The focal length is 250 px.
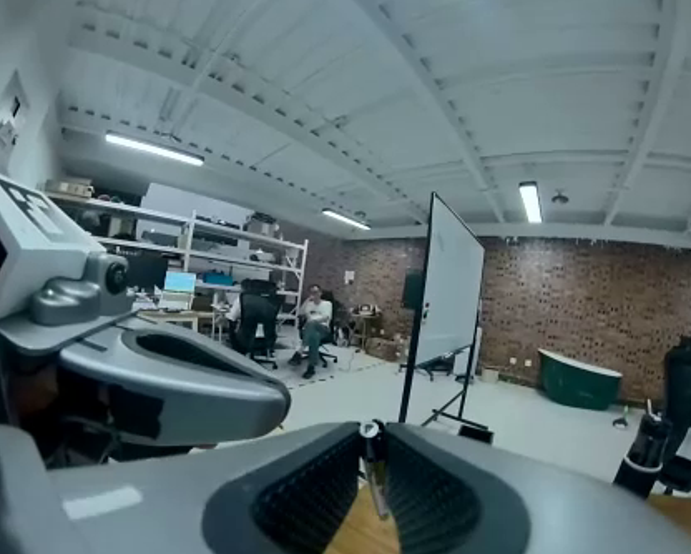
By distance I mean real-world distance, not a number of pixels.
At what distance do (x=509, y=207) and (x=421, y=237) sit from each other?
1.694 m

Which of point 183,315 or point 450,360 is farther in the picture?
point 450,360

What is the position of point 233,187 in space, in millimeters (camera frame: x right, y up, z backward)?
(-1950, 1558, -4162)

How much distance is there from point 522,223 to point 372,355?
3625 mm

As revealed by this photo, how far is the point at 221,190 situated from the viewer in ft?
13.248

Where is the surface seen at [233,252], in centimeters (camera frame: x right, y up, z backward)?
(-243.0, 55.7, -531.5)

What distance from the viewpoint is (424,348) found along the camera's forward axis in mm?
1212

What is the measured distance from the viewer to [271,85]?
2.029 m

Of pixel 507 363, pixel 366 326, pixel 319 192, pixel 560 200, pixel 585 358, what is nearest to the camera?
pixel 560 200

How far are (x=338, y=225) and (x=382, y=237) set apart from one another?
1.084 meters

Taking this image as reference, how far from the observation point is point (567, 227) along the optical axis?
3.112 meters

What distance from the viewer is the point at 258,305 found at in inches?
112.18

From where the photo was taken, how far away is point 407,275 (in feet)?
14.386

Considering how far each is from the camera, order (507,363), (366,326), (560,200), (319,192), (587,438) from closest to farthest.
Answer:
1. (587,438)
2. (560,200)
3. (507,363)
4. (319,192)
5. (366,326)

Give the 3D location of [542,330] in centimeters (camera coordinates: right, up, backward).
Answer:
(308.9, -80.0, -318.7)

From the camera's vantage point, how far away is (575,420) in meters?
1.922

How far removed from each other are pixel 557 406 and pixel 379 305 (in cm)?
361.4

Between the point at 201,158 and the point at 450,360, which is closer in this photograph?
the point at 201,158

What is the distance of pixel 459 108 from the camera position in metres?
1.938

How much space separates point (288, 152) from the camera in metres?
3.277

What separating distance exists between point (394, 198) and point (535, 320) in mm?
3022

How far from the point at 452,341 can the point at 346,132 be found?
247.8 cm

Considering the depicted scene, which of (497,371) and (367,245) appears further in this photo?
(367,245)
